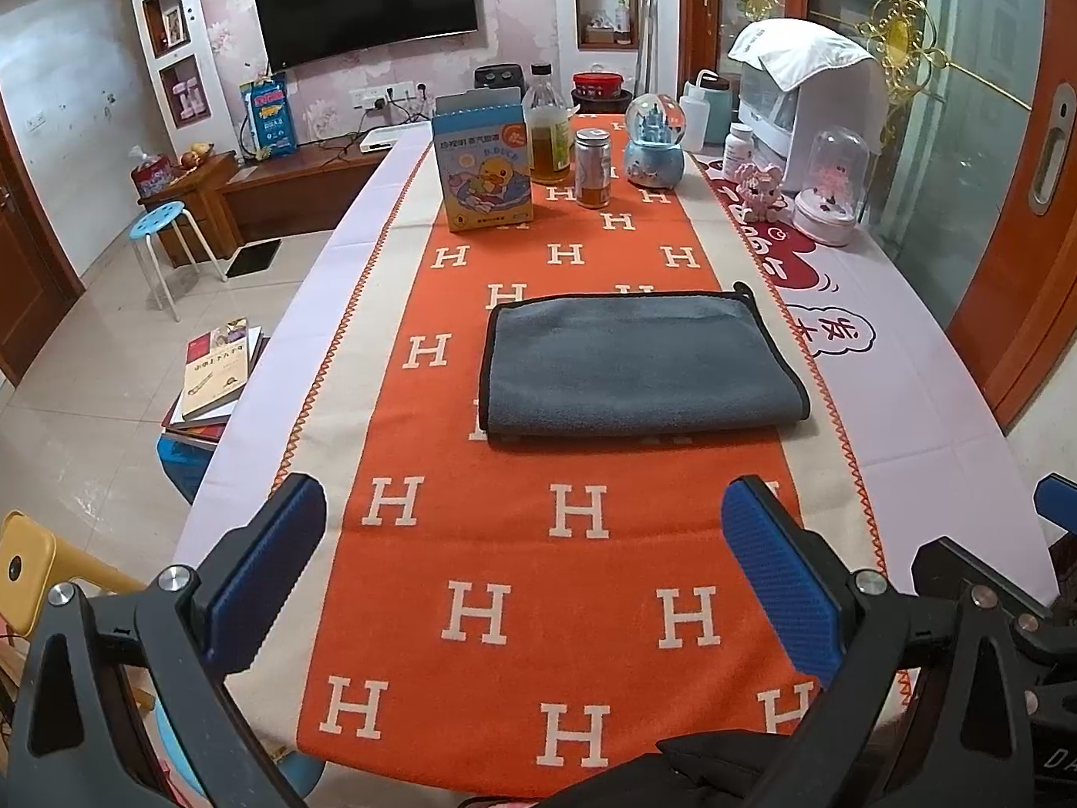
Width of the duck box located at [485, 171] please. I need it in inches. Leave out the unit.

4.9

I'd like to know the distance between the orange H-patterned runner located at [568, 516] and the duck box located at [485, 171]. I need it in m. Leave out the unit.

0.452

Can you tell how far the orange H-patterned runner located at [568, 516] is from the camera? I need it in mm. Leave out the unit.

348

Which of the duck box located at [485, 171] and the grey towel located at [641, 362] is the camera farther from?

duck box

